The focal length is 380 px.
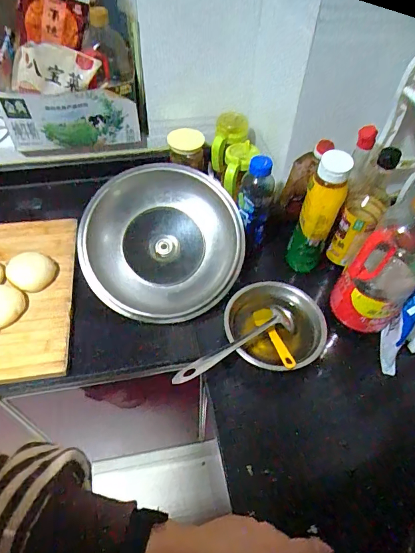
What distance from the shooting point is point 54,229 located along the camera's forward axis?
778 mm

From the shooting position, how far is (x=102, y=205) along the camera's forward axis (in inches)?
28.54

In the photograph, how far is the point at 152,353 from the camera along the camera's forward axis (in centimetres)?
64.3

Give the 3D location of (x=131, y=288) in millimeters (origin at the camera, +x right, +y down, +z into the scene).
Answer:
(-142, 23, 710)

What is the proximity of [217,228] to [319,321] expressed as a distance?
25.7 cm

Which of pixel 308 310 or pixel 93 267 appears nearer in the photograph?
pixel 308 310

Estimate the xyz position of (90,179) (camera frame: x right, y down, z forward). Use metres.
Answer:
(-0.283, -0.237, 0.924)

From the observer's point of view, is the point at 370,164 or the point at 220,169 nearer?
the point at 370,164

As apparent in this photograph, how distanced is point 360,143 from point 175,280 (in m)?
0.403

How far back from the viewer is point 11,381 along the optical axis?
603 millimetres

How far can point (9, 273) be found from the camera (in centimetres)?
70.1

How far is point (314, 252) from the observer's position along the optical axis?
742 millimetres

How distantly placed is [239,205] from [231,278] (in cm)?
14.0

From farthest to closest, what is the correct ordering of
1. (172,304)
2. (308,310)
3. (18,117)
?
1. (18,117)
2. (172,304)
3. (308,310)

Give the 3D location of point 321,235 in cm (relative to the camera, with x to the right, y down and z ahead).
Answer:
(20.4, -7.3, 68.1)

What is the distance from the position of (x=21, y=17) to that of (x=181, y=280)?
568mm

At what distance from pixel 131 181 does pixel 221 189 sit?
17.1cm

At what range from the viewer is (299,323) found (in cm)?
63.6

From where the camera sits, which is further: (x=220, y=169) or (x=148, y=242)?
(x=220, y=169)

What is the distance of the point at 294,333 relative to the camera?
64.2cm

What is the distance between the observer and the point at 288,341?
2.129ft

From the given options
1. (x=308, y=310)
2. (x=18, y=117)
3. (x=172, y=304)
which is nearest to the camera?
(x=308, y=310)

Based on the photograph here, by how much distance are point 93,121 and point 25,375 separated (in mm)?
516
